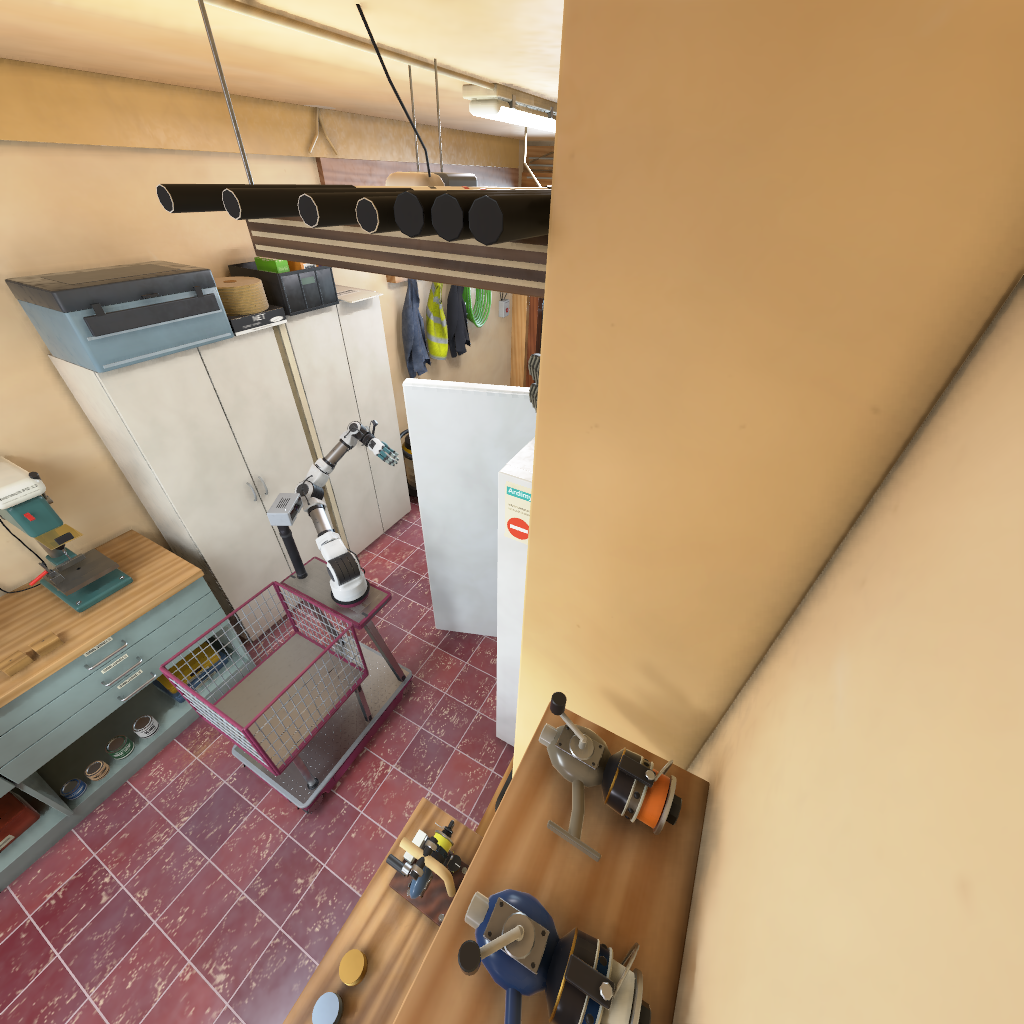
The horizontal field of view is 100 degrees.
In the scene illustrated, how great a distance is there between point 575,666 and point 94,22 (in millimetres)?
1891

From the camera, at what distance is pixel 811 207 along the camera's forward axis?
27.7 cm

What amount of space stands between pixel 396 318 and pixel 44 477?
2.44 m

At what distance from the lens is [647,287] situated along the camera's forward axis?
1.137ft

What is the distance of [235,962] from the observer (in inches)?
65.99

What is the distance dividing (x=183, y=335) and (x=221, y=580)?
4.303ft

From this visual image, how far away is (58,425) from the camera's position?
6.297 feet

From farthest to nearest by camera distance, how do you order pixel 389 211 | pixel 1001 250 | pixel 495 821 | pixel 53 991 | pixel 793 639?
pixel 53 991
pixel 495 821
pixel 793 639
pixel 389 211
pixel 1001 250

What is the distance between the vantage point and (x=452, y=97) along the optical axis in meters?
1.96

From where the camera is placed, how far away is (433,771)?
222.8 cm

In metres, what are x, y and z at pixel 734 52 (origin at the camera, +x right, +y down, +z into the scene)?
(0.134, -0.277, 0.258)

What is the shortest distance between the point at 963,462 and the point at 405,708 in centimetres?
267.3

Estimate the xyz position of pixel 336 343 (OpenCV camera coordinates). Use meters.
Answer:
(-1.075, -1.032, 2.623)

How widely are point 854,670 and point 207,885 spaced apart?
8.759 ft

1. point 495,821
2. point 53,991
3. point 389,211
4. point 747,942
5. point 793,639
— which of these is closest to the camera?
point 747,942

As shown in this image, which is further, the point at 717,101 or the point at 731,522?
the point at 731,522

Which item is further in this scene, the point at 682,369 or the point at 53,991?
the point at 53,991

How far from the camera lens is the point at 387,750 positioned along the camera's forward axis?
7.555 ft

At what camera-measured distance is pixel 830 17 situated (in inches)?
9.23

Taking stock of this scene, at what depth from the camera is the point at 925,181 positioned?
249mm

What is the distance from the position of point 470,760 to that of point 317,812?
0.76 metres

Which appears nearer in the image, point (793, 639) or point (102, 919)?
point (793, 639)

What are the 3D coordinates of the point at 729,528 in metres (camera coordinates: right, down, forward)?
(0.216, 0.016, 0.426)
